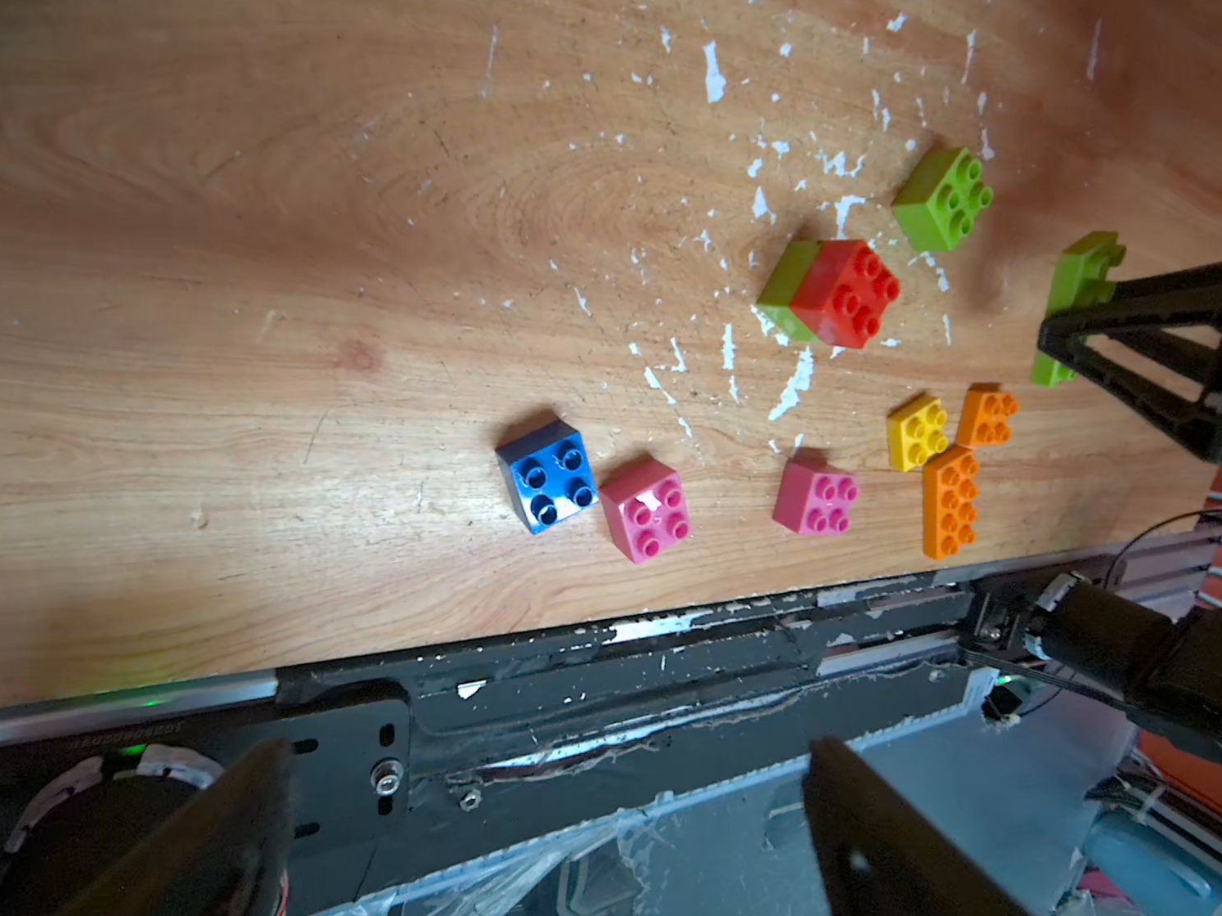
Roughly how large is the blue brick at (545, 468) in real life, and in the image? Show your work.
True size: about 3.6 cm
Opposite edges: (529, 433), (569, 517)
Apparent size = sqrt((569 - 529)^2 + (517 - 433)^2) = 93 px
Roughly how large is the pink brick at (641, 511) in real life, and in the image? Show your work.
True size: about 3.5 cm
Opposite edges: (608, 526), (682, 494)
Apparent size = sqrt((682 - 608)^2 + (526 - 494)^2) = 81 px
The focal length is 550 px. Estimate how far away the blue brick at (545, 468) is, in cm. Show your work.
Depth = focal length * true size / apparent size = 550 * 3.6 / 93 = 21.3 cm
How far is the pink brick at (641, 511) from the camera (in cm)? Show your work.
Depth = focal length * true size / apparent size = 550 * 3.5 / 81 = 23.8 cm
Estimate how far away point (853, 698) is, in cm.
37.6
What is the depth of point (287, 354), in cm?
18.9
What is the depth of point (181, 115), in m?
0.16
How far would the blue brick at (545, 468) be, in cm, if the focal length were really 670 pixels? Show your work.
Depth = focal length * true size / apparent size = 670 * 3.6 / 93 = 25.9 cm
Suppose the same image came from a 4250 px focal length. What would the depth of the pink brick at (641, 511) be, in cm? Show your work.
Depth = focal length * true size / apparent size = 4250 * 3.5 / 81 = 183.6 cm
